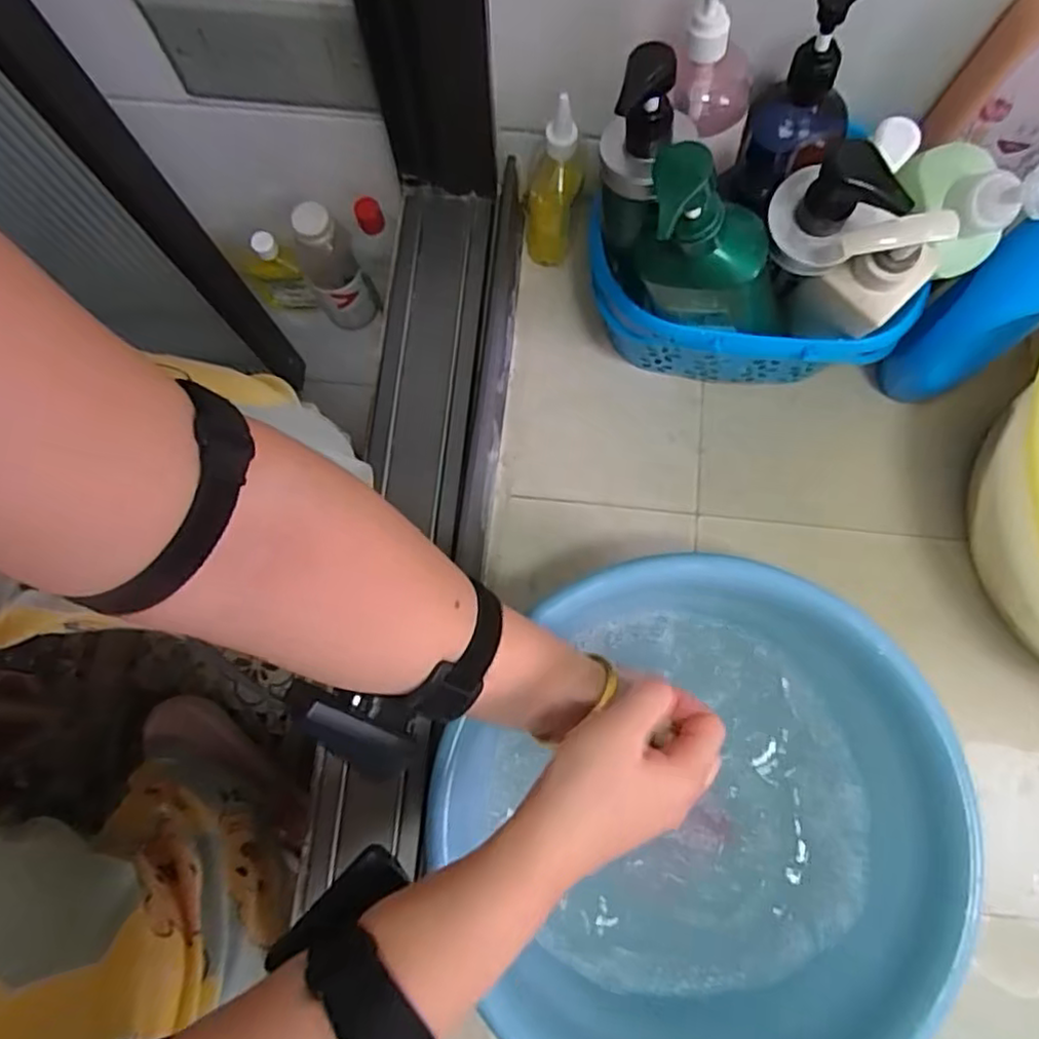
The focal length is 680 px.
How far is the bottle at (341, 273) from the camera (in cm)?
75.4
